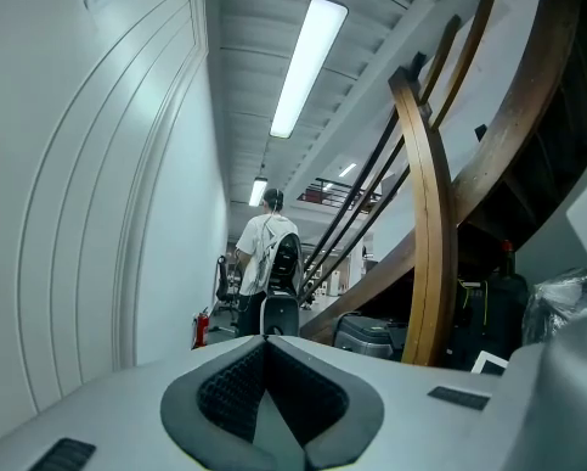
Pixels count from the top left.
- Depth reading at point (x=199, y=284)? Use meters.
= 2.10
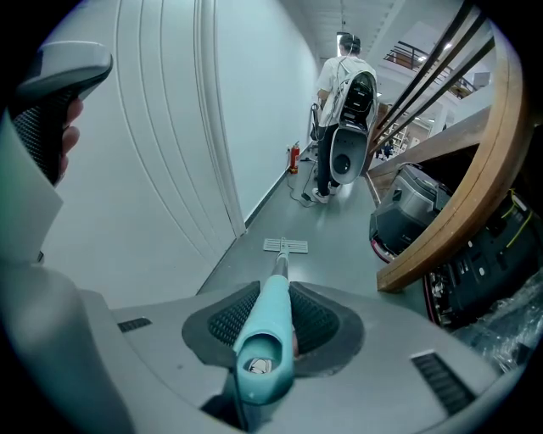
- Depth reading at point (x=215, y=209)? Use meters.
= 0.85
